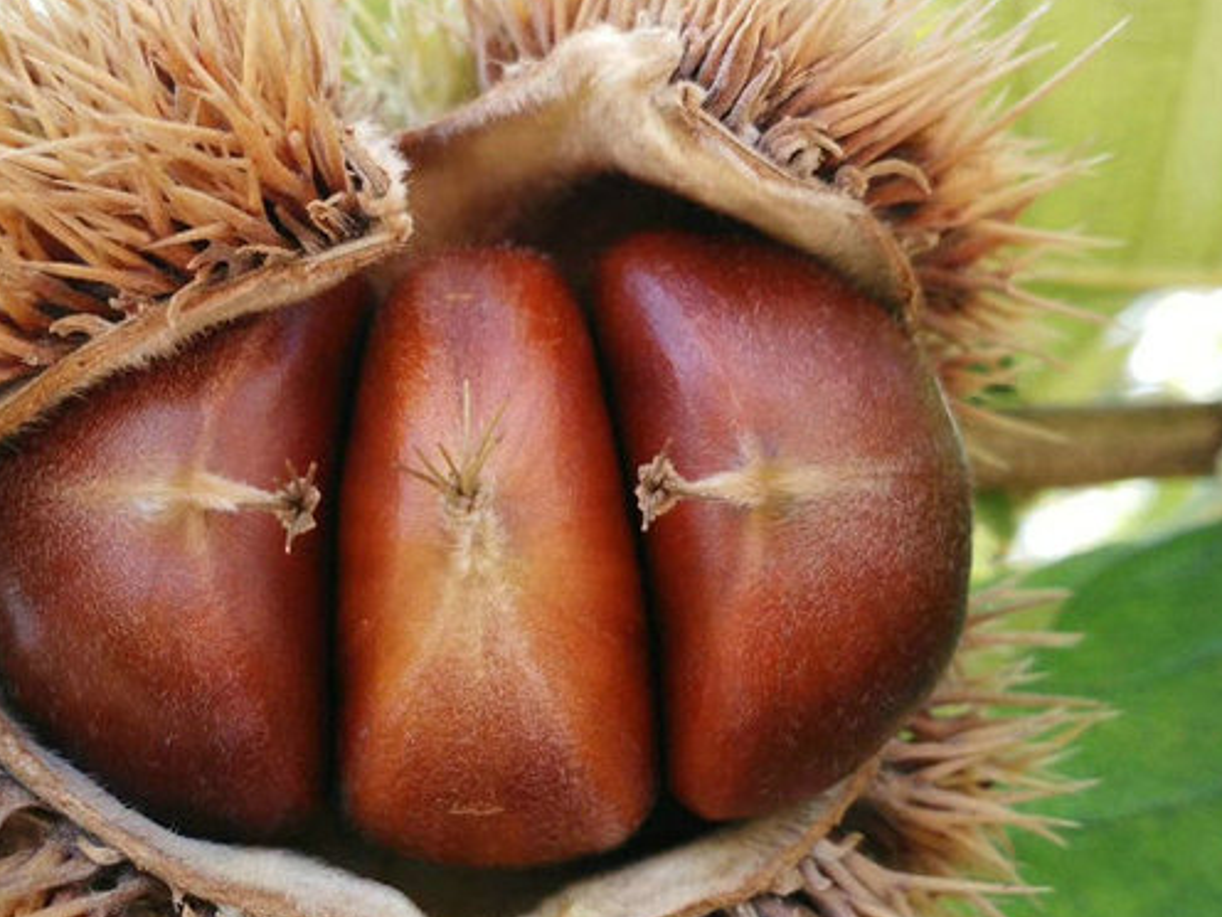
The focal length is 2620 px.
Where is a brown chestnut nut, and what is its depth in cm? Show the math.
Position in the image: (491, 578)
Edges: (471, 252), (506, 864)
Size in pixels = √((506 − 471)² + (864 − 252)²) = 613 px
Actual size ≈ 2.9 cm
Depth = focal length × actual size ÷ size in pixels = 2620 × 2.9 ÷ 613 = 12.4 cm
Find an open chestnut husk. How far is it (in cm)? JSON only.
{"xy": [417, 553], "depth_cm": 12.4}
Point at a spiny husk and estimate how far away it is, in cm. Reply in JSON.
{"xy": [218, 220], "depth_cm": 12.6}
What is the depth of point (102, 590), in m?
0.126
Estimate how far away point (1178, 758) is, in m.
0.163
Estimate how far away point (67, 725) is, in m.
0.130
